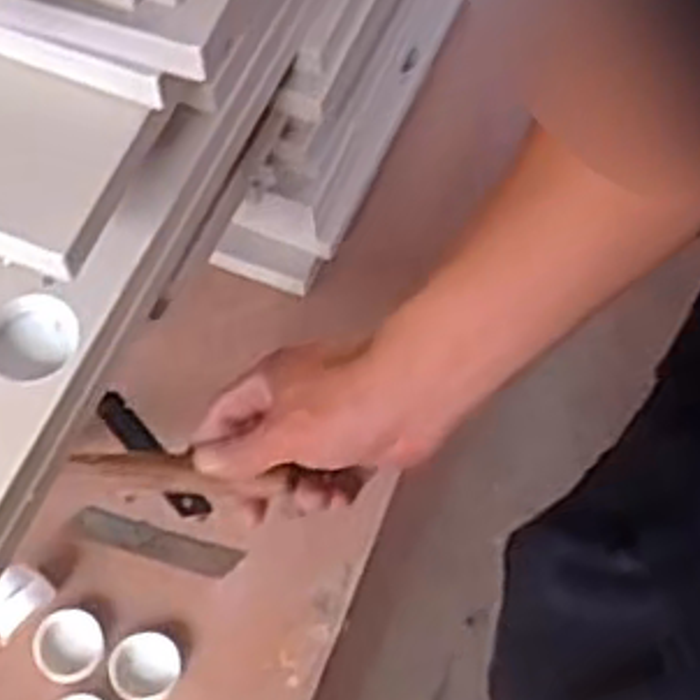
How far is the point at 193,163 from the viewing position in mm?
520

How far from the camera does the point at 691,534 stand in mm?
525

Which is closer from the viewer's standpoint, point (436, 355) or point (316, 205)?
point (436, 355)

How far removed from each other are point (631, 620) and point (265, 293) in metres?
0.340

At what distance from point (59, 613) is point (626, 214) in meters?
0.387

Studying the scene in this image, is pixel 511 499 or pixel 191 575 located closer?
pixel 191 575

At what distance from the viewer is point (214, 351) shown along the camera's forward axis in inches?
32.20

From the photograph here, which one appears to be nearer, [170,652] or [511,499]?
[170,652]

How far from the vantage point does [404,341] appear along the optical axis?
585 mm

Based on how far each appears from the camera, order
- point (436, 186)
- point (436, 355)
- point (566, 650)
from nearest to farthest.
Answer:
point (436, 355), point (566, 650), point (436, 186)

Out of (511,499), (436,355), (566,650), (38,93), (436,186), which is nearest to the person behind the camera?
(38,93)

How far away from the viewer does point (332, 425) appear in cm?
61.5

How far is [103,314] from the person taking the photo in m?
0.490

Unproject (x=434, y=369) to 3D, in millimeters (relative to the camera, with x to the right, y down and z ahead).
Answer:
(36, 8, 582)

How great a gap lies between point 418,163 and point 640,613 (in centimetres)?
33.1

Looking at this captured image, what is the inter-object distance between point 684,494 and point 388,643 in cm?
102.1

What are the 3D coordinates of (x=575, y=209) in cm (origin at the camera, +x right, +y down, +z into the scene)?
(9.3, -5.8, 55.5)

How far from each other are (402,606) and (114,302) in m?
1.092

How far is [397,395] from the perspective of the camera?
59.3 centimetres

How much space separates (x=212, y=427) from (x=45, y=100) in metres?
0.278

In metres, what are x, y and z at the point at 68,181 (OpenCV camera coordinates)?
(-0.106, -0.063, 0.496)

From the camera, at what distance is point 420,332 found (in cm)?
58.1

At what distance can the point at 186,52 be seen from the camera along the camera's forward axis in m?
0.425
